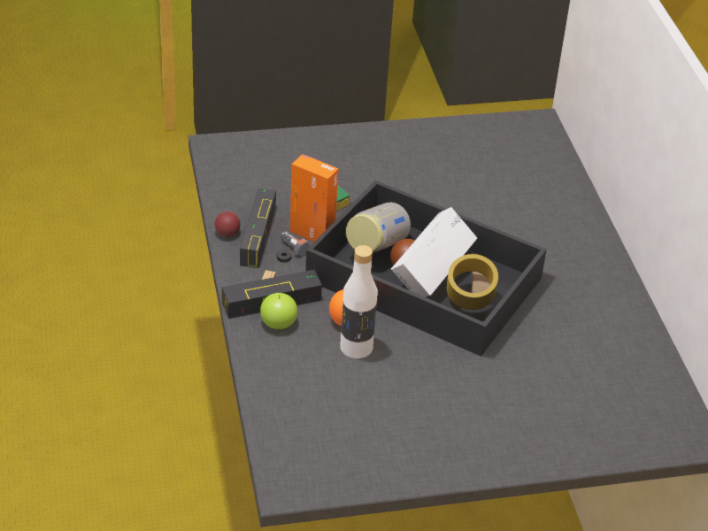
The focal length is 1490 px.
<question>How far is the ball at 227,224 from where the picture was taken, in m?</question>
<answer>2.91 m</answer>
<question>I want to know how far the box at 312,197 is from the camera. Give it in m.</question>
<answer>2.88 m</answer>
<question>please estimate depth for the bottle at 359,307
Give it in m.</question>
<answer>2.62 m</answer>
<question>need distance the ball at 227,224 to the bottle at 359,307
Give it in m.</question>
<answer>0.42 m</answer>
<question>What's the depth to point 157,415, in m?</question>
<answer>3.61 m</answer>
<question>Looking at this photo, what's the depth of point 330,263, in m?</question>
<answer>2.80 m</answer>
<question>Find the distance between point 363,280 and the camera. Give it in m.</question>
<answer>2.60 m</answer>
